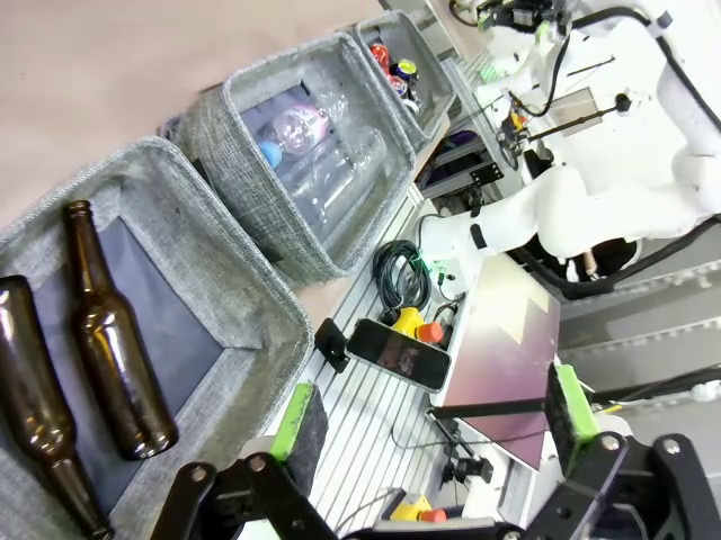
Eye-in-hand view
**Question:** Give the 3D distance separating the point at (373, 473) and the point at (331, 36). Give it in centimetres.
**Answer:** 69.0 cm

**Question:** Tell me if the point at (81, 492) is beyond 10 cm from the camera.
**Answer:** yep

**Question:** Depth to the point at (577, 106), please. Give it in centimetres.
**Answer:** 202.6 cm

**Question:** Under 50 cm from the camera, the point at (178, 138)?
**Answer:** yep

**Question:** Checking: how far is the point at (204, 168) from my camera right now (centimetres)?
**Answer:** 33.5 cm

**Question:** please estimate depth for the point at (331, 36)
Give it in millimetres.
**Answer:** 445 mm

